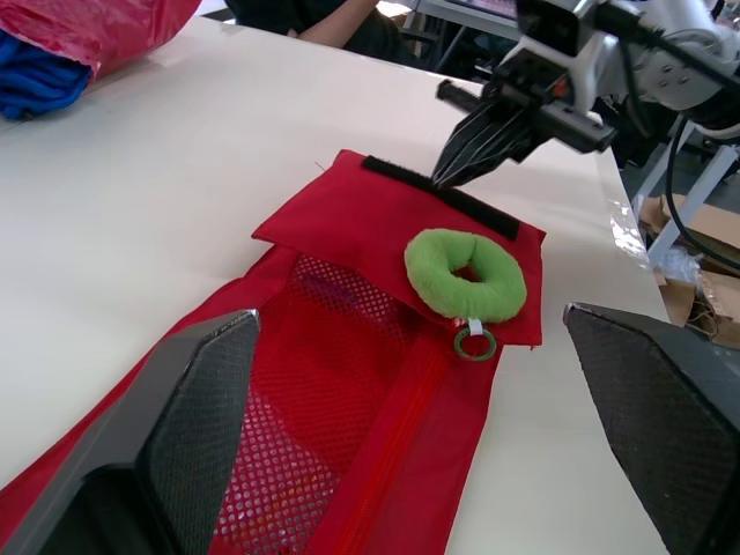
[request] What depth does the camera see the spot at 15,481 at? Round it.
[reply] ~18 centimetres.
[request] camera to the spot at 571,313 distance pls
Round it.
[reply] ~10 centimetres.
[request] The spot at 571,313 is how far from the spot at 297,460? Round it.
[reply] ~16 centimetres.
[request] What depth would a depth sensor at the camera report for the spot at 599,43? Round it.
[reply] ~27 centimetres.
